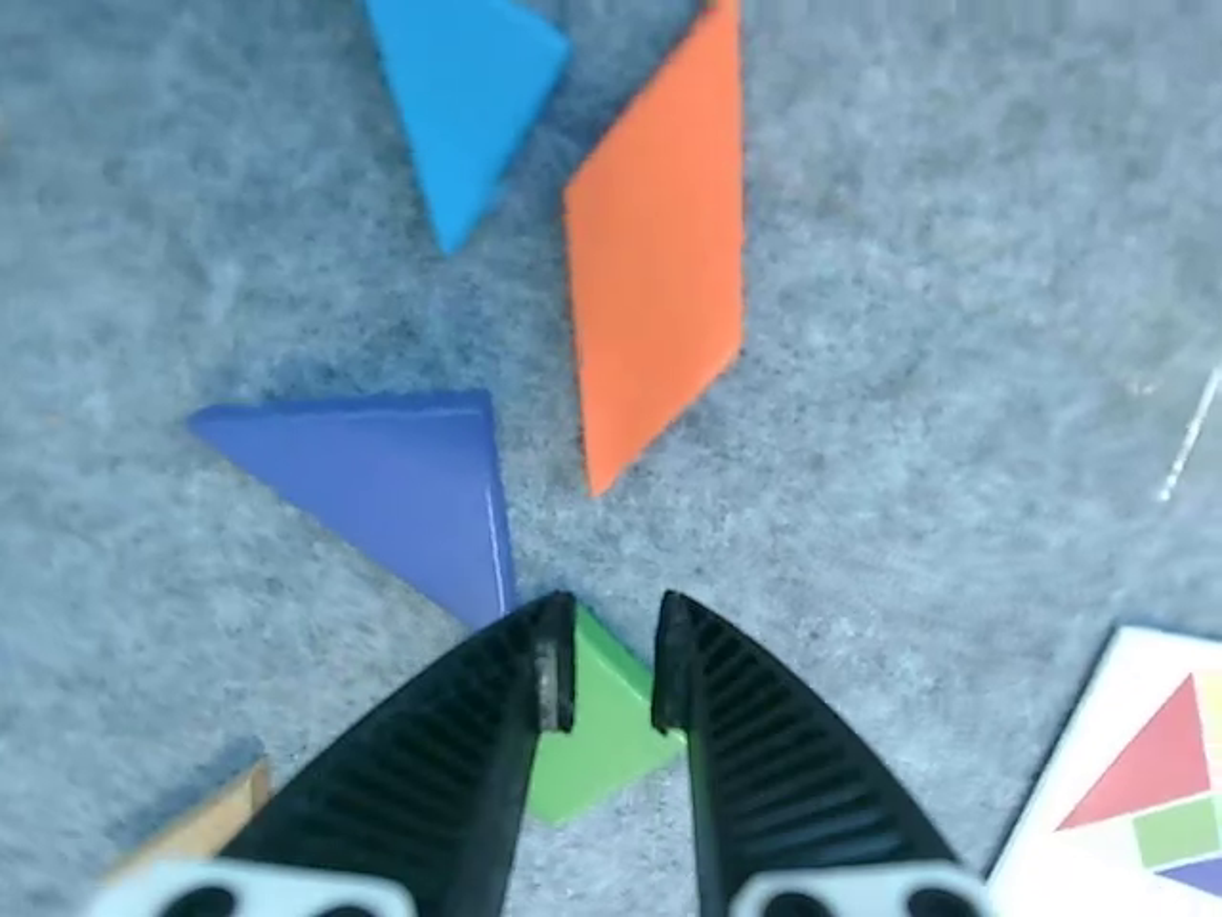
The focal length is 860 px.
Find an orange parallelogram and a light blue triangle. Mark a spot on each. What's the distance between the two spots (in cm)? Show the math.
Orange parallelogram: at (659, 251), depth: about 12.5 cm
Light blue triangle: at (463, 86), depth: about 11.7 cm
Difference in the image plane: about 3.4 cm
Depth difference = 12.5 - 11.7 = 0.8 cm
Straight-line distance = sqrt(difference in the image plane^2 + depth difference^2) = sqrt(3.4^2 + 0.8^2) = 3.5 cm
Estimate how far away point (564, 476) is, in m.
0.149
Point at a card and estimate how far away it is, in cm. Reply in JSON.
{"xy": [1146, 763], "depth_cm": 16.9}
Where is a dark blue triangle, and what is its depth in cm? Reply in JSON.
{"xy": [394, 486], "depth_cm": 13.9}
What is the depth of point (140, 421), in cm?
14.6
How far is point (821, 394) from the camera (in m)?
0.142
